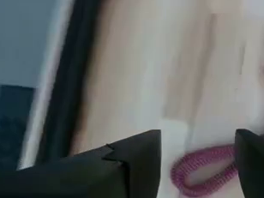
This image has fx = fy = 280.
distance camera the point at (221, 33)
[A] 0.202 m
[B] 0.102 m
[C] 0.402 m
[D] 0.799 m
A
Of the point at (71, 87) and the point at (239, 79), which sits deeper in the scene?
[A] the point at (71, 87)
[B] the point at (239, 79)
A
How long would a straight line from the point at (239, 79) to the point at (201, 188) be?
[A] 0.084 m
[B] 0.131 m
A
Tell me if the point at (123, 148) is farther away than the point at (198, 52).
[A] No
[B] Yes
A
